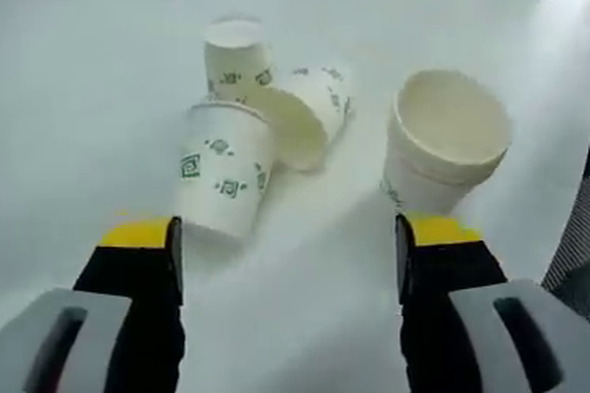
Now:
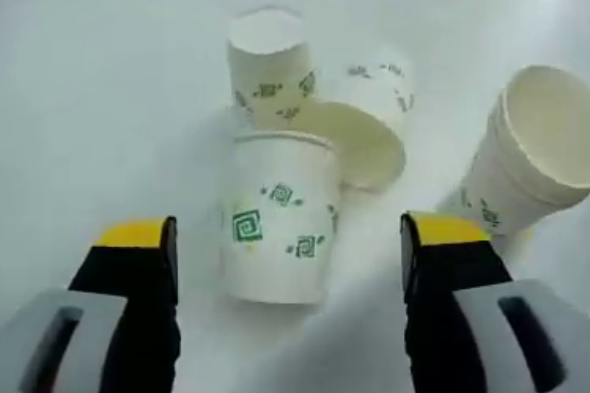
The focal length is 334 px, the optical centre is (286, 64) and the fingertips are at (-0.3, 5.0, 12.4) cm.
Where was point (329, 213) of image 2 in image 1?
[256, 169]
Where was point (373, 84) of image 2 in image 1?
[310, 81]
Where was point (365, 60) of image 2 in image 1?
[312, 64]
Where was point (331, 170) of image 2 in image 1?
[262, 137]
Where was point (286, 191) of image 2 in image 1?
[223, 145]
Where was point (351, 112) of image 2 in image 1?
[287, 98]
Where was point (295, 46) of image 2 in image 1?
[252, 45]
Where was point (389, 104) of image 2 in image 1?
[322, 99]
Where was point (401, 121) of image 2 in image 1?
[331, 115]
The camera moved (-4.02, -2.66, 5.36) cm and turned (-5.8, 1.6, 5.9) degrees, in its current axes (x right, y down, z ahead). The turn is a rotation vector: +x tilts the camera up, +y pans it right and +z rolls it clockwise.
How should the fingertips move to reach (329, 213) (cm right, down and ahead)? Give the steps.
Same point in image 1: (256, 169)
Lens distortion: too large to triangulate
Estimated depth: about 15.4 cm
Right of the camera: about 2.2 cm
Down from the camera: about 7.4 cm
Offset = (right, down, depth) - fingertips = (2.2, 7.4, 15.4) - (-0.3, 5.0, 12.4) = (2.5, 2.4, 3.0) cm
Between the fingers? no
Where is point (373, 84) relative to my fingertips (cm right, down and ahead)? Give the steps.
Same point in image 1: (310, 81)
Lens distortion: small
Without the rotation = (310, 81) rotated by (5.8, -1.6, -5.9) degrees = (301, 45)
Disparity in x = 301 - 373 = -72 px
Pixels from centre = 301 - 286 = 15 px
Depth = (focal length * move right - pixels from centre * move ahead) / disparity = (334 * (-4.02) - 15 * 5.36) / (-72) = (-1342.68 - 80.4) / (-72) = -1423.08 / (-72) = 19.8 cm
Right of the camera: about 5.3 cm
Down from the camera: about 1.2 cm
Offset = (right, down, depth) - fingertips = (5.3, 1.2, 19.8) - (-0.3, 5.0, 12.4) = (5.6, -3.8, 7.4) cm
Between the fingers? no
